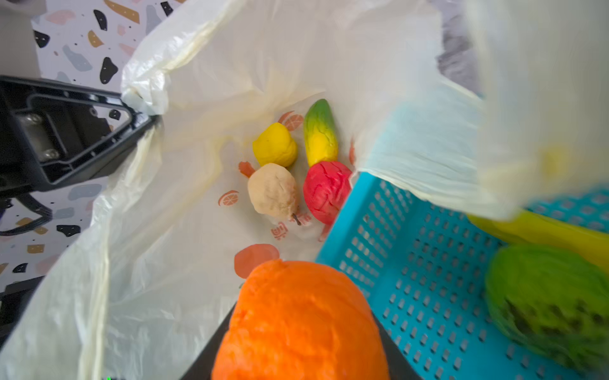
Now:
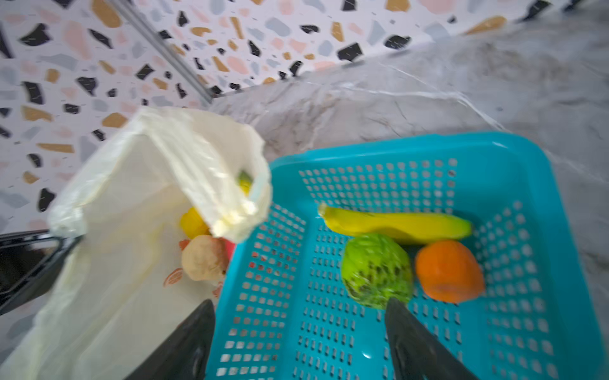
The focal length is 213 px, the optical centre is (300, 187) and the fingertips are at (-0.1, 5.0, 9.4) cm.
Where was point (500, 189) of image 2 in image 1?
out of view
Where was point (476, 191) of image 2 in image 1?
out of view
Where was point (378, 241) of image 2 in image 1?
[591, 272]
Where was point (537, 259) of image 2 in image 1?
out of view
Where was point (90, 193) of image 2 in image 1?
[181, 54]
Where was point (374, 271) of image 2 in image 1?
[587, 318]
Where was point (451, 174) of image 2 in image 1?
out of view
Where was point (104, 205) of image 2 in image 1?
[187, 83]
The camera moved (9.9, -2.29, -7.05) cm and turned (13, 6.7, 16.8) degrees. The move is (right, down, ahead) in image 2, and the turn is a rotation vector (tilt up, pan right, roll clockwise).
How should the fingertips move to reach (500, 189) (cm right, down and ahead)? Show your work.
In image 1: out of view, so can't triangulate
Estimated depth ≈ 17.2 cm
Right of the camera = (x - centre x) · depth / focal length = (500 - 300) · 17.2 / 213 = 16.2 cm
Down from the camera = (y - centre y) · depth / focal length = (189 - 187) · 17.2 / 213 = 0.2 cm
From the fingertips = (right, down, depth) - fingertips = (16.2, 0.2, 17.2) - (-0.1, 5.0, 9.4) = (16.3, -4.8, 7.8) cm
Between the fingers? no
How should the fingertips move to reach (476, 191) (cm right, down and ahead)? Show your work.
In image 1: out of view, so can't triangulate
Estimated depth ≈ 19.2 cm
Right of the camera = (x - centre x) · depth / focal length = (476 - 300) · 19.2 / 213 = 15.9 cm
Down from the camera = (y - centre y) · depth / focal length = (191 - 187) · 19.2 / 213 = 0.4 cm
From the fingertips = (right, down, depth) - fingertips = (15.9, 0.4, 19.2) - (-0.1, 5.0, 9.4) = (16.0, -4.6, 9.8) cm
Between the fingers? no
